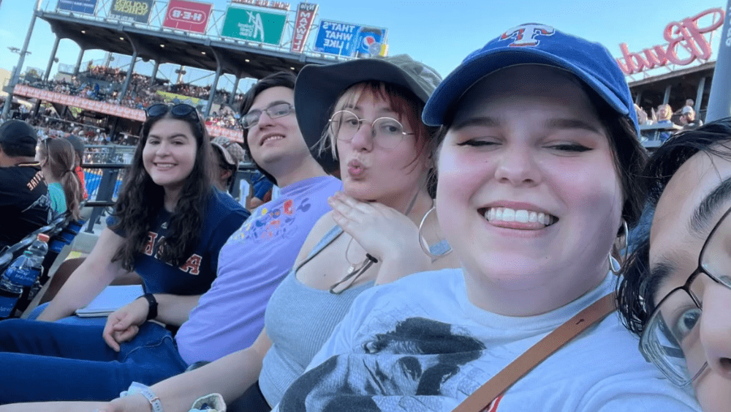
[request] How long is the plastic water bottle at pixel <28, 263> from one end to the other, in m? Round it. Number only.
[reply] 0.2
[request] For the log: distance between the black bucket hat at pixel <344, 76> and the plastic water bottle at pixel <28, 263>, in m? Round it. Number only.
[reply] 1.2
